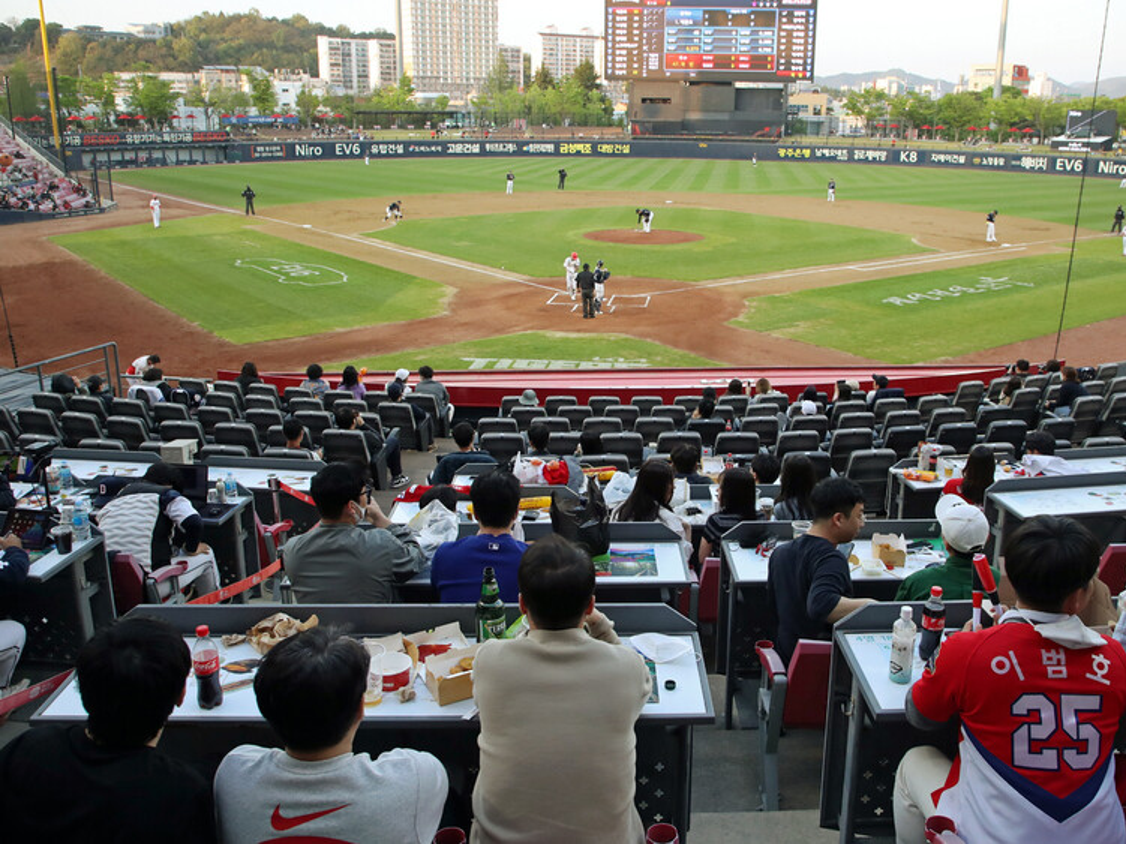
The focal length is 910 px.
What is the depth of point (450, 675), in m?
4.71
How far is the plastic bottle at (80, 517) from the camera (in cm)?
724.6
